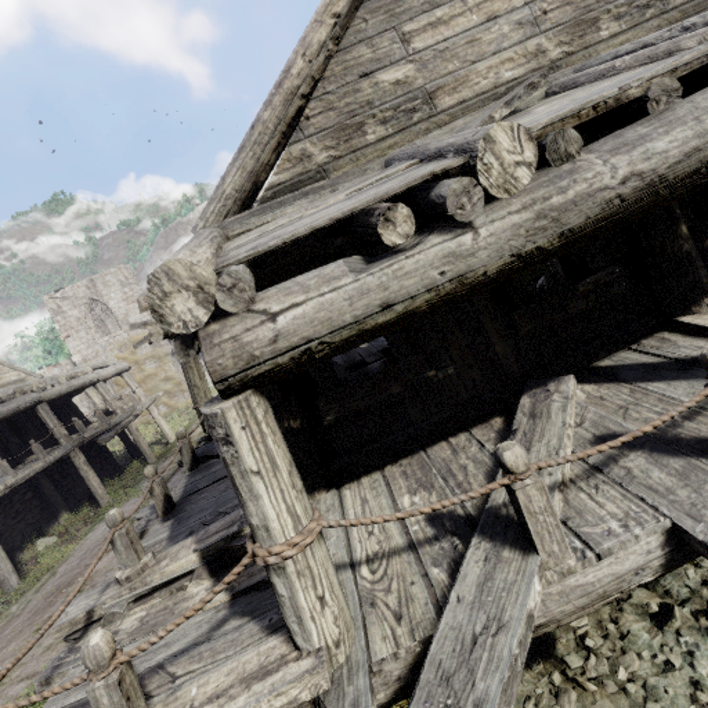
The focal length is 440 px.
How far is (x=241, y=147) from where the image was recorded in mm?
4865

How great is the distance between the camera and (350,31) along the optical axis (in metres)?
4.83

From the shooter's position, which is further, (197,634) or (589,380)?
(589,380)

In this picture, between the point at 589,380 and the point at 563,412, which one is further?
the point at 589,380

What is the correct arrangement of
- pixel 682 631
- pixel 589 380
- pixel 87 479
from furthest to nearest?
pixel 87 479 > pixel 589 380 > pixel 682 631

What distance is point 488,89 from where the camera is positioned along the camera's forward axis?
5.10 meters

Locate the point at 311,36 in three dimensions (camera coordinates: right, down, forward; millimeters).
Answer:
(-466, -3481, 4687)

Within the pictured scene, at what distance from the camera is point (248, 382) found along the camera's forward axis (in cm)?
278

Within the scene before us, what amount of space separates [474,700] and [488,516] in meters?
1.30

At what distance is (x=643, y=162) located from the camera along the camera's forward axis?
2.79 meters

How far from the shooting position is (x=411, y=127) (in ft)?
16.7

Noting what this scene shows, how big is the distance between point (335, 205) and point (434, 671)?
10.2 ft

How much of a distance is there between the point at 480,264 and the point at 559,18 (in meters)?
4.30

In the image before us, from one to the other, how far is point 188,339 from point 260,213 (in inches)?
218

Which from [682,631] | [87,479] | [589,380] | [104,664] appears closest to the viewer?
[104,664]

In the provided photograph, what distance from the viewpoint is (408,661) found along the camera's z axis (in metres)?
2.82

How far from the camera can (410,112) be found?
16.6 feet

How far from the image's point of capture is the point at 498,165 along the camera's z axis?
2791 mm

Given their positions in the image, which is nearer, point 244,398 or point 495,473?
point 244,398

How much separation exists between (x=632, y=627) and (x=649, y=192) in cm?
343

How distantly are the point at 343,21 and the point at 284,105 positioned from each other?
1137 millimetres

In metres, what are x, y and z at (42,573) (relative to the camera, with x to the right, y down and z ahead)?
(-8.93, 6.22, 12.68)

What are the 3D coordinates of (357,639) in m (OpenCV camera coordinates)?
(0.02, 1.86, 2.98)
